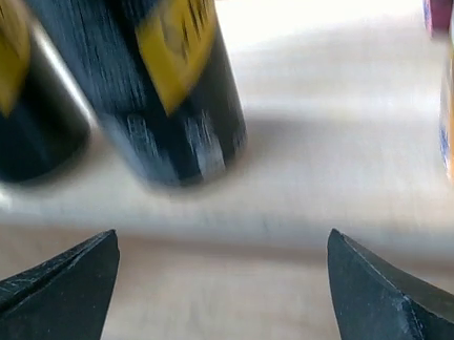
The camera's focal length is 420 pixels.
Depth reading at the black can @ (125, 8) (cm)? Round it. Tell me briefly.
11 cm.
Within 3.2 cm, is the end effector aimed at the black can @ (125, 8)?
No.
